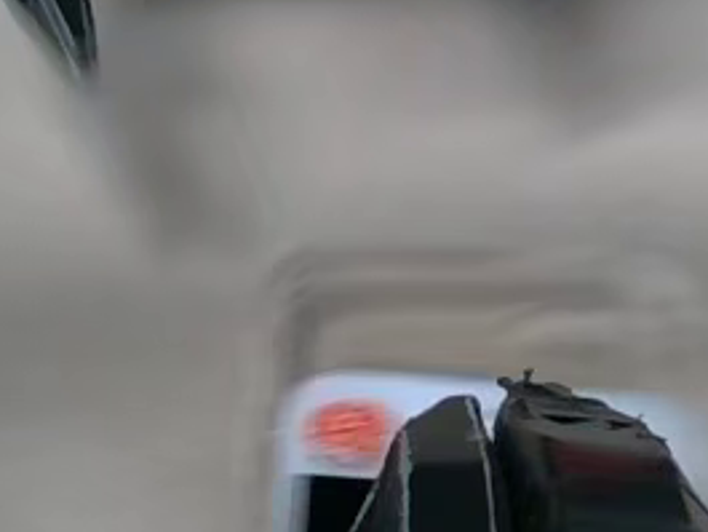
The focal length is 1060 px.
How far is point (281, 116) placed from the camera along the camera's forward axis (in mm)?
165

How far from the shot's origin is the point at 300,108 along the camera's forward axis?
0.547 feet

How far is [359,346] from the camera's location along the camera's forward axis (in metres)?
0.146

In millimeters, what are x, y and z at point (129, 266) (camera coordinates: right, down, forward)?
(-32, 0, 151)

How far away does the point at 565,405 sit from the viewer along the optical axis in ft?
0.280

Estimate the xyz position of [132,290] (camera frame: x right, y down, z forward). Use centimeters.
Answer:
(-3.1, 0.4, 14.9)

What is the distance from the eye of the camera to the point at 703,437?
5.50 inches

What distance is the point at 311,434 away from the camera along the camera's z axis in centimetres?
13.8

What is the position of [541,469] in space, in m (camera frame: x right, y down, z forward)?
(0.013, 0.014, 0.073)

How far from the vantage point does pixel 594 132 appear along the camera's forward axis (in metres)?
0.168

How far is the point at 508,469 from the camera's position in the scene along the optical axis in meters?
0.078

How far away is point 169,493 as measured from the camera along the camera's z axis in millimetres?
133
